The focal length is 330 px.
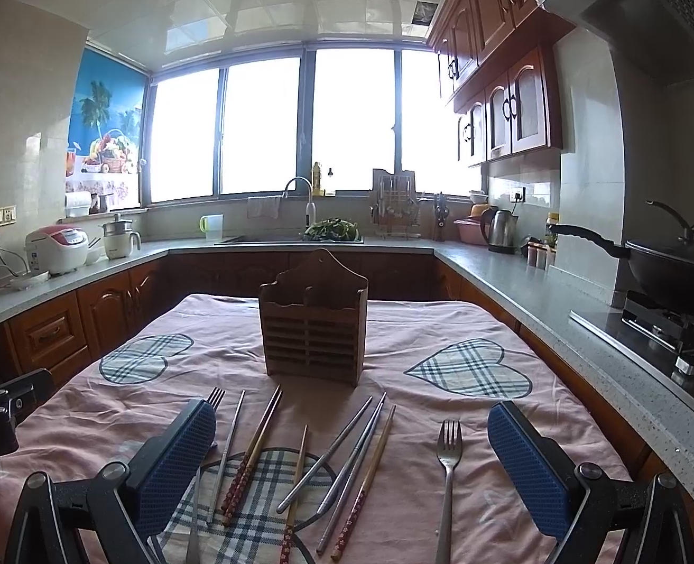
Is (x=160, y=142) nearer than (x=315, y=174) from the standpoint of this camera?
No

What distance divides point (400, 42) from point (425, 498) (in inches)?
103.59

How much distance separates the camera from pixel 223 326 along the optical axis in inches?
25.71

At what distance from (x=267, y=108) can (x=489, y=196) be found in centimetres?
173.9

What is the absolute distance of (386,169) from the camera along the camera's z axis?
218.7 cm

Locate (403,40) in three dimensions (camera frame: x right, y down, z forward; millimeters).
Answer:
(405, -1817, 1915)

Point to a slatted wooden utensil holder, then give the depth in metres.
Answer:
(315, 328), 0.442 metres

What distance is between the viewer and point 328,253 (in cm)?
48.5

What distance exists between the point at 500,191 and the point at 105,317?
2326 millimetres

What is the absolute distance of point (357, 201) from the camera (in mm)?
2043

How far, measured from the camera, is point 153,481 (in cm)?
5.9

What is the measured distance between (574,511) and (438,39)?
2466 millimetres

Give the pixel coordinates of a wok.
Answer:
(682, 275)

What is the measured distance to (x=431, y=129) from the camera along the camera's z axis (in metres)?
2.122

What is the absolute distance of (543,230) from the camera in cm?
137.6

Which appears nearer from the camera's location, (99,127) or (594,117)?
(594,117)

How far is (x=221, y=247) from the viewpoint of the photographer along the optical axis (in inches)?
62.38

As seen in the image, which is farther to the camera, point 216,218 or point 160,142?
point 160,142

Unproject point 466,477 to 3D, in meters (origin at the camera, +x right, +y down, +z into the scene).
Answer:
(0.117, 0.188, 0.260)
